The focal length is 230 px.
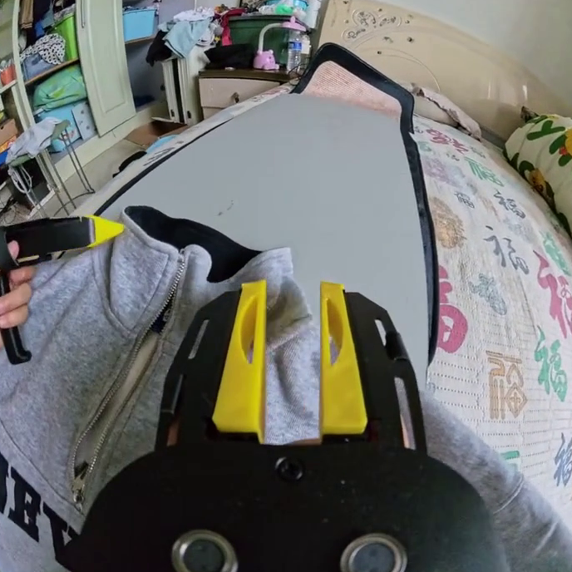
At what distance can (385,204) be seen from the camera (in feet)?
1.248

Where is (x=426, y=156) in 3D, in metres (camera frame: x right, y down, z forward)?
(0.458, -0.426, 0.610)

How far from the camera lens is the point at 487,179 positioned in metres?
0.595

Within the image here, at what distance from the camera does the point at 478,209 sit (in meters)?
0.451

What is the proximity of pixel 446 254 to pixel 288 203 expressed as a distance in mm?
283

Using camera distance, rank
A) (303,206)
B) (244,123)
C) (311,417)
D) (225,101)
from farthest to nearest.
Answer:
(225,101)
(244,123)
(303,206)
(311,417)

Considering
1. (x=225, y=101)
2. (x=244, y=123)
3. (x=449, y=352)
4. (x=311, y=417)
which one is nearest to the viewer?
(x=311, y=417)

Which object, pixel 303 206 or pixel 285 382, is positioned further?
pixel 303 206

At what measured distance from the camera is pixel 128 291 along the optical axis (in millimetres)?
221

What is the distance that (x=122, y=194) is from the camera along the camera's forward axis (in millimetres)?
351

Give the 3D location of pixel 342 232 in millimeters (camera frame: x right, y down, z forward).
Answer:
(82, -78, 324)

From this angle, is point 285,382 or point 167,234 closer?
point 285,382

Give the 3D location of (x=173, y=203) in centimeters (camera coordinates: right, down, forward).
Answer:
(-18.1, -13.2, 33.7)

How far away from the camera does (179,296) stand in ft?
0.735

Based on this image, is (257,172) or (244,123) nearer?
(257,172)

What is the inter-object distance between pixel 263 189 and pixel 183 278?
219mm

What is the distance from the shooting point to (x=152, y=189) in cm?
36.0

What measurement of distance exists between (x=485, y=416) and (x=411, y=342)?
0.145 m

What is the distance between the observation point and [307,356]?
19.7cm

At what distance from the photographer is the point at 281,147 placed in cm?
47.3

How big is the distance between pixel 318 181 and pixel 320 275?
0.710ft

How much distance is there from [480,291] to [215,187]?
47.4cm

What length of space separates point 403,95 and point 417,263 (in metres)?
1.199
